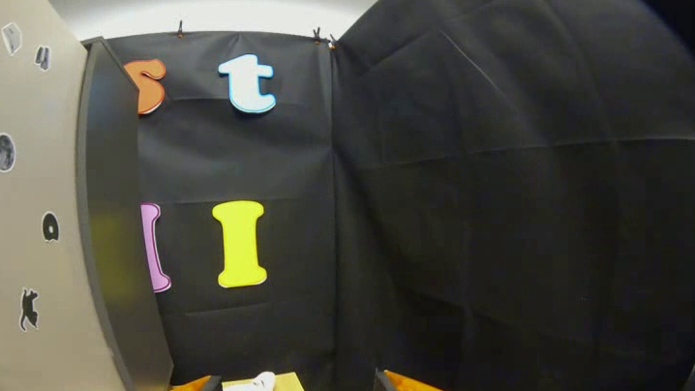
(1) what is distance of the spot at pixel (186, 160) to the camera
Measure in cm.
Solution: about 84.9 centimetres
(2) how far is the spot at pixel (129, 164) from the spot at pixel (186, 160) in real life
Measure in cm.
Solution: about 30.8 centimetres
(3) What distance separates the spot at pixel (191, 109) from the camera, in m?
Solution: about 0.863 metres
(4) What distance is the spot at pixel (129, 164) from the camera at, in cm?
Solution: about 54.5 centimetres
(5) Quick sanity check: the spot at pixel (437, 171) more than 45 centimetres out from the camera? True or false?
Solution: true
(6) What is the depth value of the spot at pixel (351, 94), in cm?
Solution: about 99.2 centimetres
